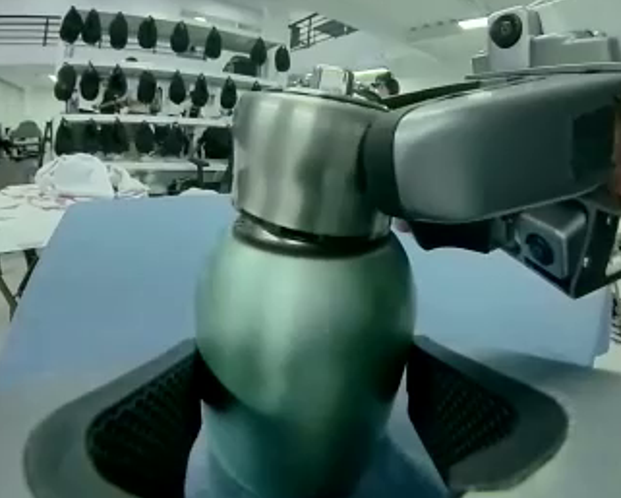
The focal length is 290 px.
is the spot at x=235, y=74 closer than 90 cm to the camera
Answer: no
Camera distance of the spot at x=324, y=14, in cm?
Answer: 294.0 cm, roughly.
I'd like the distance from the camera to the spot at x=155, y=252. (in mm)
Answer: Approximately 295 mm.
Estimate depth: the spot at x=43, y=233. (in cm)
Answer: The depth is 66.1 cm.
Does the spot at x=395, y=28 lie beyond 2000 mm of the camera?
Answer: yes
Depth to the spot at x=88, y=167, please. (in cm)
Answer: 89.2 cm or so.
